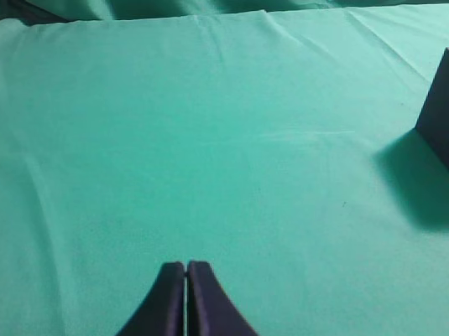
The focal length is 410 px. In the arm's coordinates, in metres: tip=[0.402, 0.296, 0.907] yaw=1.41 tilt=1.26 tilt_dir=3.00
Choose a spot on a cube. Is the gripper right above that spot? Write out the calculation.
Cube: pixel (438, 105)
Spot straight below the gripper: below the image
Offset right in the image: about 0.212 m
Offset up in the image: about 0.250 m
Image right, in the arm's axes = (cos(yaw), sin(yaw)) = (cos(1.41), sin(1.41)) = (0.160, 0.987)
Image up, in the arm's axes = (-sin(yaw), cos(yaw)) = (-0.987, 0.160)
Move = offset right * image right + offset up * image up = 0.212 * (0.160, 0.987) + 0.250 * (-0.987, 0.160) = (-0.213, 0.249) m
New position = tip + move = (0.402, 0.296) + (-0.213, 0.249) = (0.189, 0.545) m
Distance to move = sqrt((-0.213)^2 + 0.249^2) = 0.328 m
Lined up (within 0.02 m)? 0.328 >= 0.02, so no
